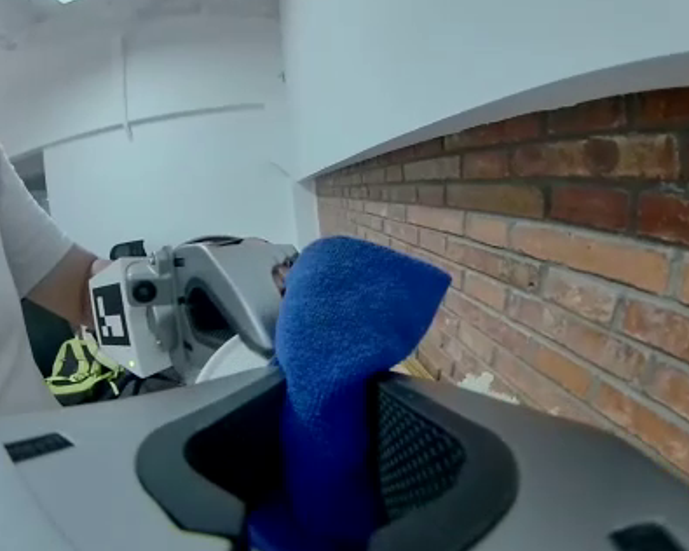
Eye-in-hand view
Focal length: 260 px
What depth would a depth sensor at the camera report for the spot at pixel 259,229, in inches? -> 87.0 inches
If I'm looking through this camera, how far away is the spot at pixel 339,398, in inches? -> 3.6 inches
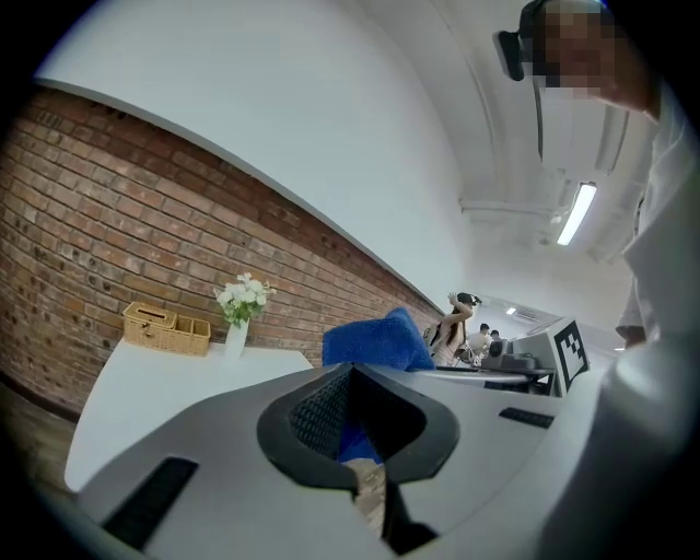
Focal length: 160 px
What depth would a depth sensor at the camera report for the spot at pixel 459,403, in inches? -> 2.1 inches
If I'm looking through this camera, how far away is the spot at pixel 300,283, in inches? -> 32.0 inches
